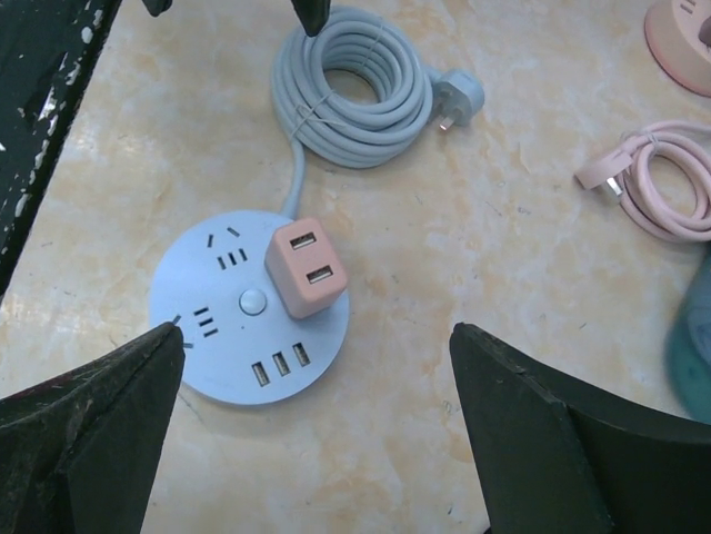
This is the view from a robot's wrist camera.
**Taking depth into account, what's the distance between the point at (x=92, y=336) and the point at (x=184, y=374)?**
approximately 65 mm

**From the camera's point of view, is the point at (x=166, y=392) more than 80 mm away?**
yep

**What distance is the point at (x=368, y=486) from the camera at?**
approximately 274 mm

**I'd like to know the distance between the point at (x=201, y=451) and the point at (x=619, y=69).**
approximately 449 mm

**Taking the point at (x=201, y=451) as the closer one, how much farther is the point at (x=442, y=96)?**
approximately 88 mm

